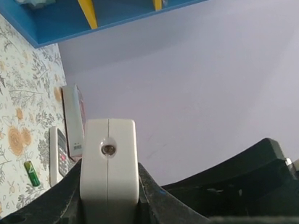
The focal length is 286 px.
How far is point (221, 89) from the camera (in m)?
0.791
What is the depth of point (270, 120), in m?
0.769
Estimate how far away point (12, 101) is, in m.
0.451
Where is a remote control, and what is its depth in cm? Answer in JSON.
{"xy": [109, 174], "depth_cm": 9.3}
